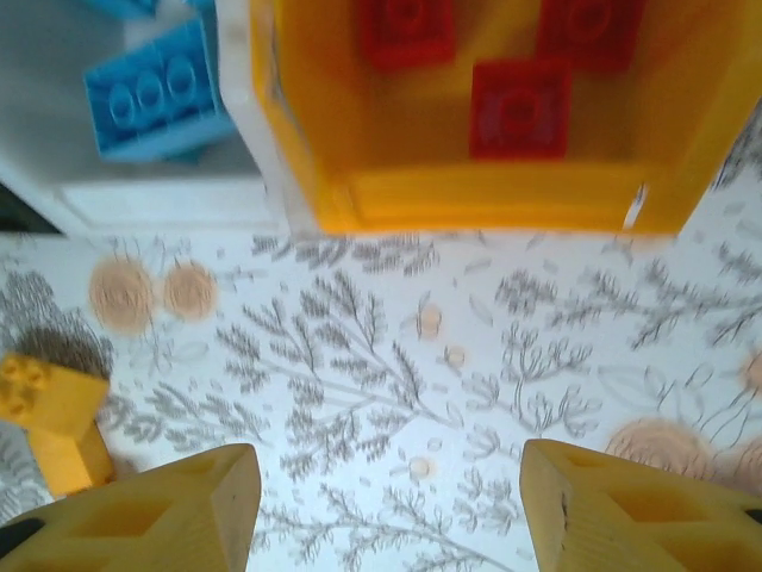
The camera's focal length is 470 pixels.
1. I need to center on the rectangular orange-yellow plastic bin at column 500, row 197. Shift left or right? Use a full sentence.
To grasp the rectangular orange-yellow plastic bin at column 500, row 197, the jaws have to slide right.
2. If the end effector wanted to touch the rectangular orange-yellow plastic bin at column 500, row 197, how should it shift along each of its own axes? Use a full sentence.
The fingertips will meet the rectangular orange-yellow plastic bin at column 500, row 197 after a gripper-frame move of 1.4 inches to the right, 1.4 inches up and 3.0 inches forward.
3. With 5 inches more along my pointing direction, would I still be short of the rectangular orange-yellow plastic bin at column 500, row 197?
no
